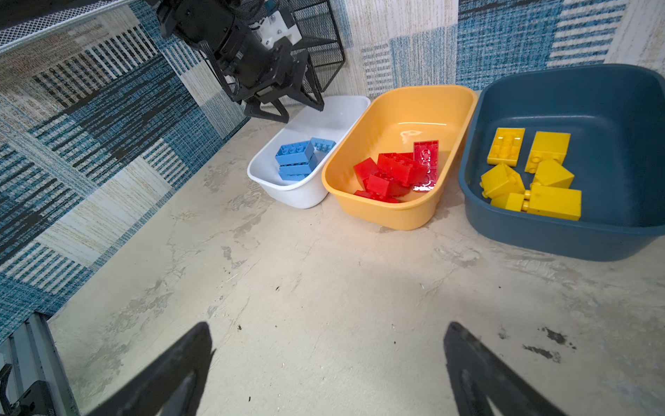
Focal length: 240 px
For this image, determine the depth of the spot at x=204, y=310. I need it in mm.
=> 346 mm.
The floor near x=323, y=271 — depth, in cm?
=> 32.1 cm.
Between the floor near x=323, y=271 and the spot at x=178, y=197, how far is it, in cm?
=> 47.8 cm.
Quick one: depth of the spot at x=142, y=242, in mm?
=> 517 mm.
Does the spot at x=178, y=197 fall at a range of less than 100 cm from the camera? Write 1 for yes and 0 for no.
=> 1
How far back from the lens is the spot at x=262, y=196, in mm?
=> 476 mm.
